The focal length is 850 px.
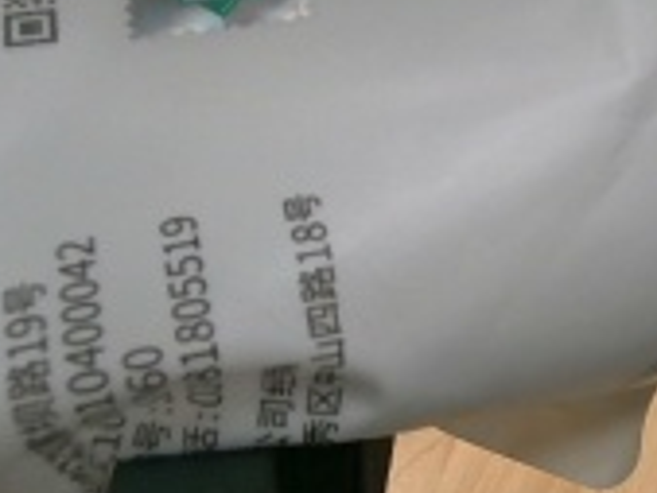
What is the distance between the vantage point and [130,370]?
0.227 ft

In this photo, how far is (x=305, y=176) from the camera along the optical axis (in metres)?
0.07

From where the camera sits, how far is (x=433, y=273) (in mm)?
68

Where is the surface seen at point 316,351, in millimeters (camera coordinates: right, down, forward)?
(-1, 8, 68)

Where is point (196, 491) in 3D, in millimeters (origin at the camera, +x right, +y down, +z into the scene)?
(-10, 18, 66)

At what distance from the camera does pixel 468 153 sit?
0.222 ft

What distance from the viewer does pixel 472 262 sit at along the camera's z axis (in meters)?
0.07

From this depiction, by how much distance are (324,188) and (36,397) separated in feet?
0.09

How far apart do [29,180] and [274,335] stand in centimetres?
2.4

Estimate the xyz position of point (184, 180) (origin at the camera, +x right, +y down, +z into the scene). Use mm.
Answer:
(-11, -5, 72)

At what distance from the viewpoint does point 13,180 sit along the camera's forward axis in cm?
7.4

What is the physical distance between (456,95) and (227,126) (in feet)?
0.06

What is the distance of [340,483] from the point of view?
0.07 m

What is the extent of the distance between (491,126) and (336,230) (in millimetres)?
15

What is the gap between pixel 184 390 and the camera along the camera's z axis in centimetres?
6.9

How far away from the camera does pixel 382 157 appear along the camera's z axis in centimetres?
6.9
